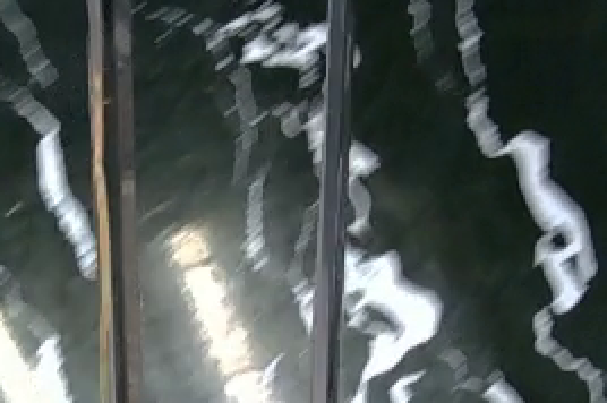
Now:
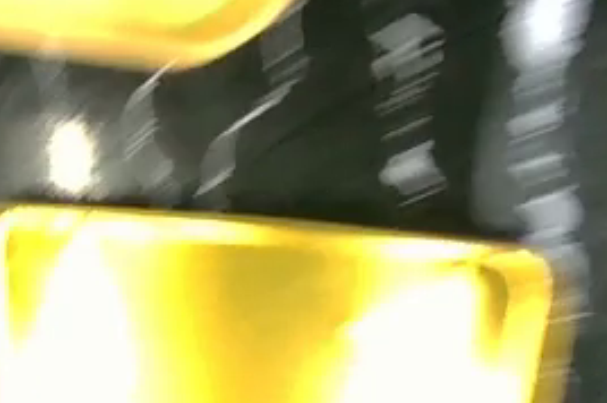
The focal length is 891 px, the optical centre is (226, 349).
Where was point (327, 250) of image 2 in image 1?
out of view
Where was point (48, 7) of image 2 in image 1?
out of view
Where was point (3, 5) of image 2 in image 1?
out of view
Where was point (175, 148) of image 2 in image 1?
out of view
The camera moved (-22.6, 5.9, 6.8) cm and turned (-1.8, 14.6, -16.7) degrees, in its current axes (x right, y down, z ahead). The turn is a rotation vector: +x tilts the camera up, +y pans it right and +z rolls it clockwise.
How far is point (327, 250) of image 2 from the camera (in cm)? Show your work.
In image 1: out of view, so can't triangulate
Depth by eye ≈ 25.8 cm
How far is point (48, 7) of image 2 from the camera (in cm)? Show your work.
In image 1: out of view, so can't triangulate
Depth by eye ≈ 24.4 cm
